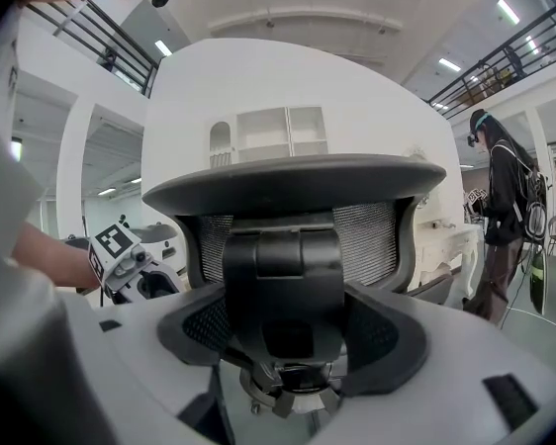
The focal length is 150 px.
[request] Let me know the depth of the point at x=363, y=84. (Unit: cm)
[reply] The camera is 102.8 centimetres from the point at x=363, y=84.
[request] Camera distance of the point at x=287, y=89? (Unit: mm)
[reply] The point at x=287, y=89 sits about 1109 millimetres away.
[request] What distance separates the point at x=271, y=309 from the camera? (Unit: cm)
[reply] Somewhere near 8.6 centimetres.
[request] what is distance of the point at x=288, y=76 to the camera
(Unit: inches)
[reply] Roughly 42.9 inches.
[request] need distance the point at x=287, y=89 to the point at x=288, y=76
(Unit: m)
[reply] Around 0.179 metres, point to point.
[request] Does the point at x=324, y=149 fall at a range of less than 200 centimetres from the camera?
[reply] yes
